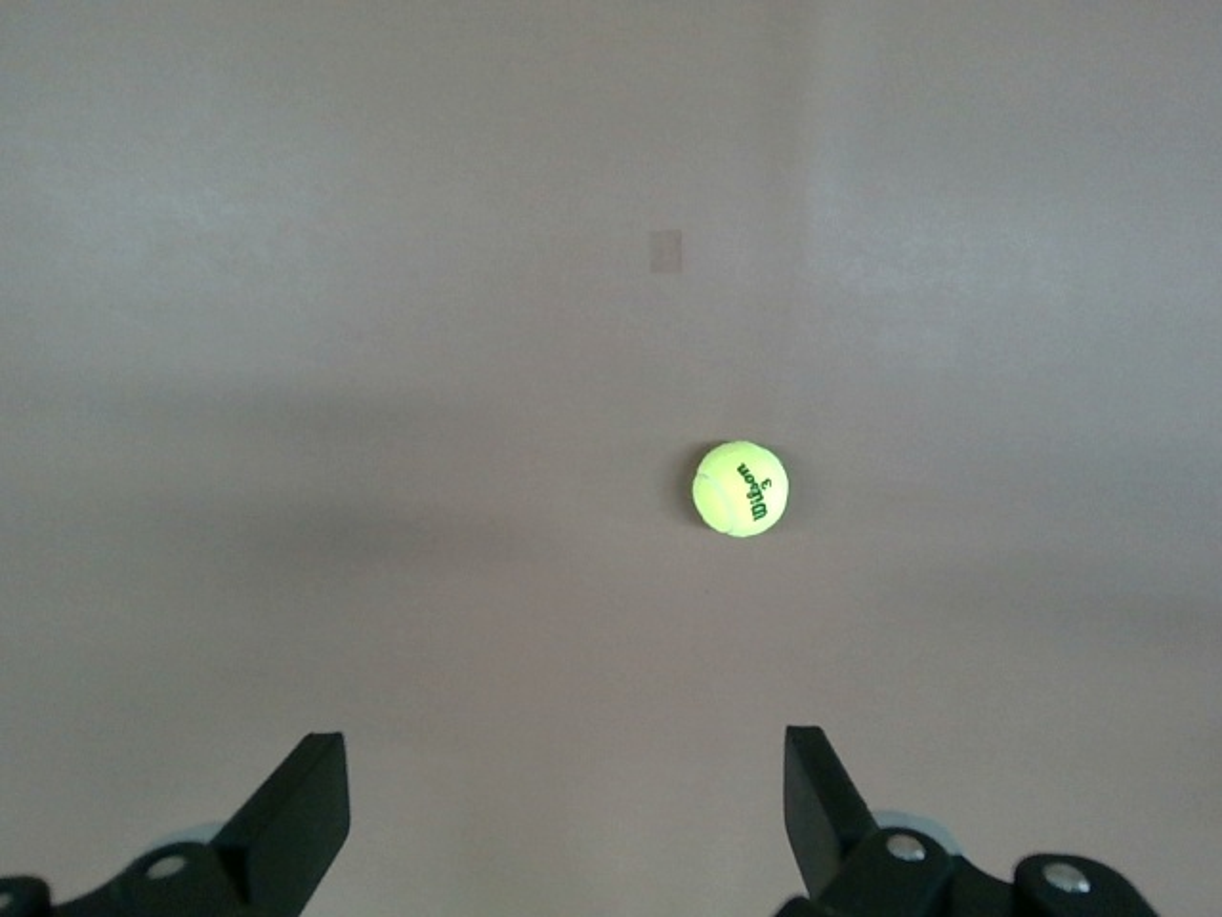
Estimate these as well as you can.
Q: will need to grip the ball, how wide is it
Reply in plain English.
A: 0.065 meters, roughly.
Q: Say the depth of the ball. Reply in plain English.
A: It's roughly 0.507 meters from the lens.
